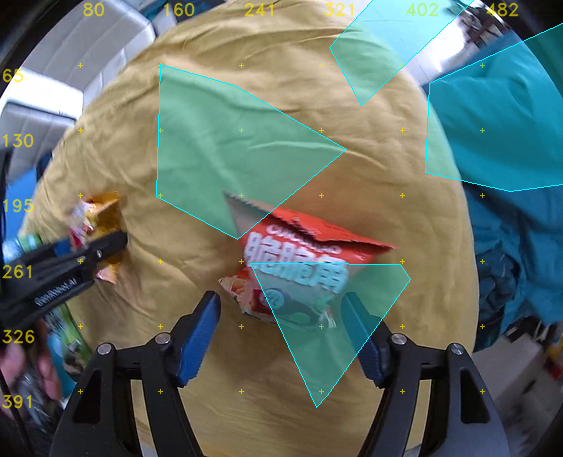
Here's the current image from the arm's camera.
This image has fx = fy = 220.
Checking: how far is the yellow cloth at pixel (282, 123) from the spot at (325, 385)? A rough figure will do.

202 mm

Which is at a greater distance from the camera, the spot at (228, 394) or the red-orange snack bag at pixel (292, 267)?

the spot at (228, 394)

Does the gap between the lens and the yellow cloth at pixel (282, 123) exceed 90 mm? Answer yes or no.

yes

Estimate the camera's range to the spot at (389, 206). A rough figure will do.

113 mm

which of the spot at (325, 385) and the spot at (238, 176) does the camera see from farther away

the spot at (325, 385)

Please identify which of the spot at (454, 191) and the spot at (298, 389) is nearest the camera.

the spot at (454, 191)

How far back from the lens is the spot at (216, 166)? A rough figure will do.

128 mm

